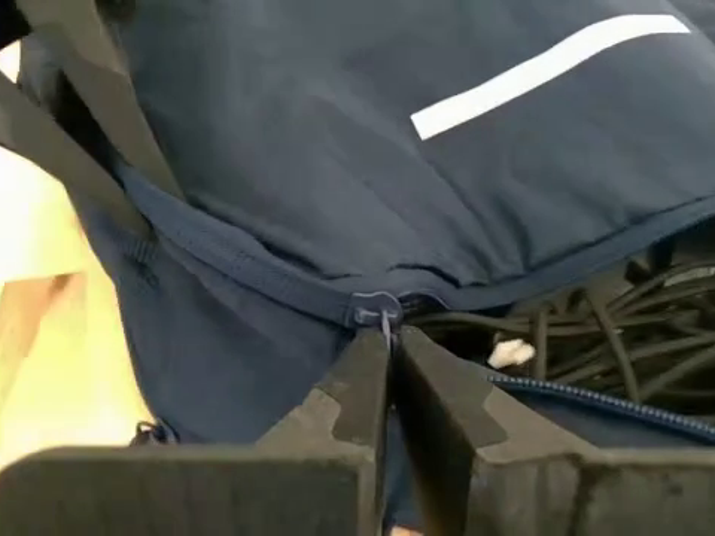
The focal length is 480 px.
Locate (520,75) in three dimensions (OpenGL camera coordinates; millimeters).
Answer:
(62, 73, -184)

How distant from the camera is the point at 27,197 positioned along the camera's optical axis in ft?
0.71

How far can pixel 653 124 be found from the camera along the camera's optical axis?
0.17 meters

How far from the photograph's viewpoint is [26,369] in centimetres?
17.7

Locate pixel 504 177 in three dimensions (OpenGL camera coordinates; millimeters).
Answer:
(51, 31, -169)

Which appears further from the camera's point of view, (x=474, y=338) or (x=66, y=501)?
(x=474, y=338)

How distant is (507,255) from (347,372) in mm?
96

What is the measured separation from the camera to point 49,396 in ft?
0.57

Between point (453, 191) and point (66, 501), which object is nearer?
point (66, 501)

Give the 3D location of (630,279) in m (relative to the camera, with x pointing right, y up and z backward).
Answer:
(0.094, -0.004, -0.167)

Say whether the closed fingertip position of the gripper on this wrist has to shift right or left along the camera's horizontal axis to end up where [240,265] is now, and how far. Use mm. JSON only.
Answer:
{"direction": "left", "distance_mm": 42}

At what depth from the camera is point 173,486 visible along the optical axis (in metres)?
0.03

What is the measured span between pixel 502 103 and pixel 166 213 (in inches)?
4.95

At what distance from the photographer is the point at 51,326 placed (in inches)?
7.40

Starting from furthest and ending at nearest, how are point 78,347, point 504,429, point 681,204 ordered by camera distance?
point 78,347 → point 681,204 → point 504,429

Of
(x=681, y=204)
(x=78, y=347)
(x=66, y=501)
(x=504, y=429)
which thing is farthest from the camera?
(x=78, y=347)

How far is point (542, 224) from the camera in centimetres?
16.0

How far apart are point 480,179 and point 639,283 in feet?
0.21

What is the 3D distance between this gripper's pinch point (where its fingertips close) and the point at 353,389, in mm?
37

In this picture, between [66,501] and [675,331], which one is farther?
[675,331]

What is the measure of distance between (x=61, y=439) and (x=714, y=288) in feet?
0.76

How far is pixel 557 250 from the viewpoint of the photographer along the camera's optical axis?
0.16 meters

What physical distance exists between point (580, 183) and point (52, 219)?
218 millimetres

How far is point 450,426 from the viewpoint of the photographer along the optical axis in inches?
2.61

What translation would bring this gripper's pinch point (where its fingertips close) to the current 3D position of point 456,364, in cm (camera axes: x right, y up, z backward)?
(0.8, 0.2, 2.5)

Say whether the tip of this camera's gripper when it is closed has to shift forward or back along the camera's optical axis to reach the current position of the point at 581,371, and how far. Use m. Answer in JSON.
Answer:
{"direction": "forward", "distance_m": 0.048}

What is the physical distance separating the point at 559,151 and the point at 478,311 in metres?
0.07
